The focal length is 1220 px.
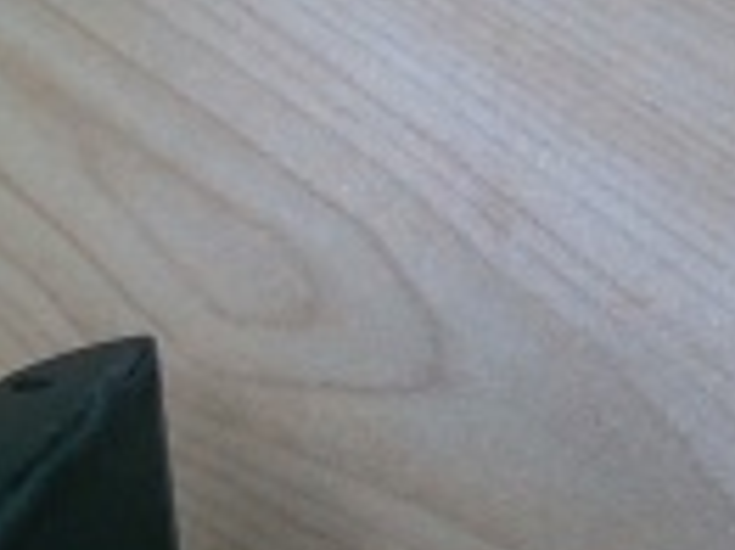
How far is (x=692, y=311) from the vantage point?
112 millimetres

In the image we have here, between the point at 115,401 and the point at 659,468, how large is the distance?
0.049 m

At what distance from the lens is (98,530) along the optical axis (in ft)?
0.258

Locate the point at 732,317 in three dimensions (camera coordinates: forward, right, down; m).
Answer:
(0.111, 0.034, 0.004)

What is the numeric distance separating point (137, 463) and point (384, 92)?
0.058m

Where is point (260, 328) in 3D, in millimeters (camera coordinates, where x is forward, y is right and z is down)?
(117, -9, 5)

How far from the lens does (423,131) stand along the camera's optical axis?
0.415 feet

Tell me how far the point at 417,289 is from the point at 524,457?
0.020 m

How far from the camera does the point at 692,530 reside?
102 mm

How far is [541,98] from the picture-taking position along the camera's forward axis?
126 mm

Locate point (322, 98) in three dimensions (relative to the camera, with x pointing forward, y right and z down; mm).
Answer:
(130, -4, -18)

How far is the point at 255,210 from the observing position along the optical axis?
124 millimetres

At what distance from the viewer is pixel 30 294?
0.122m

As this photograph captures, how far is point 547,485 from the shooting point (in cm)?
10.5

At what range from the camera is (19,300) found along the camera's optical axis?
0.401 feet

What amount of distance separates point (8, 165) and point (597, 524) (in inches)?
2.75
